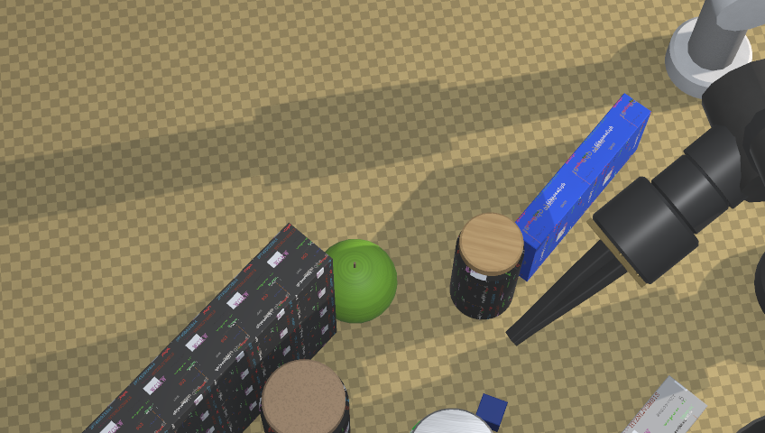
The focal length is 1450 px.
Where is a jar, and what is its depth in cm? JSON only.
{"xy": [486, 265], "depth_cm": 135.2}
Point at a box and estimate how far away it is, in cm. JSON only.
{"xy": [580, 181], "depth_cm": 143.8}
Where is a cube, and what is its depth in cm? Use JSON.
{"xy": [492, 410], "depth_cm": 141.0}
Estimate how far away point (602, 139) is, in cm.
145.6
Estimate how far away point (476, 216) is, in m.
1.372
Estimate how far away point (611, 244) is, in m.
1.323
